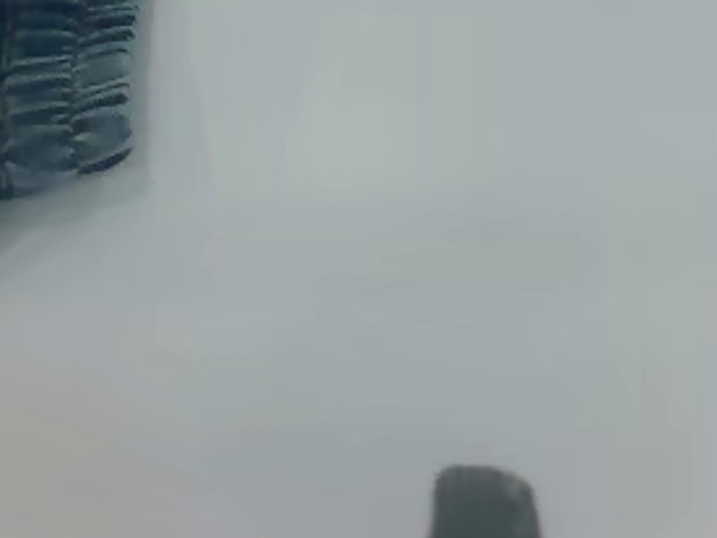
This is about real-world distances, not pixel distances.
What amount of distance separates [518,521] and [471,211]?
9.4 cm

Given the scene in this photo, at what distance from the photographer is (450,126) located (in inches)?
18.53

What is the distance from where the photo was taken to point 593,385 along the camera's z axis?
428 millimetres

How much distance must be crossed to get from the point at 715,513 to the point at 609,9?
16.5 cm

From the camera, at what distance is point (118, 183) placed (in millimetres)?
463

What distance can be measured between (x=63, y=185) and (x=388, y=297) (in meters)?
0.102

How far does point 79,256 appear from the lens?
451 mm

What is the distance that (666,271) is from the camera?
1.460 feet

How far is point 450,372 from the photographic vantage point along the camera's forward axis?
0.431m

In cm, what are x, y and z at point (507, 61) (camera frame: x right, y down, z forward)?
(4.6, -6.4, 48.2)

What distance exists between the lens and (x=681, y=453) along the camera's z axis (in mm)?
419

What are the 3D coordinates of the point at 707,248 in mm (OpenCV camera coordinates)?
(99, -6, 449)

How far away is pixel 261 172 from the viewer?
463 mm

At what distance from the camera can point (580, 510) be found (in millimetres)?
411

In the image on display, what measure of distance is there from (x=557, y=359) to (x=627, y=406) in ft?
0.073

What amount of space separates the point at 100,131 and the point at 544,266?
5.31 inches

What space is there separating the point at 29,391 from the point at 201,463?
5.2cm

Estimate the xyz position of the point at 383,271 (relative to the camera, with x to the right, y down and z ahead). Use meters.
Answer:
(0.007, 0.001, 0.447)
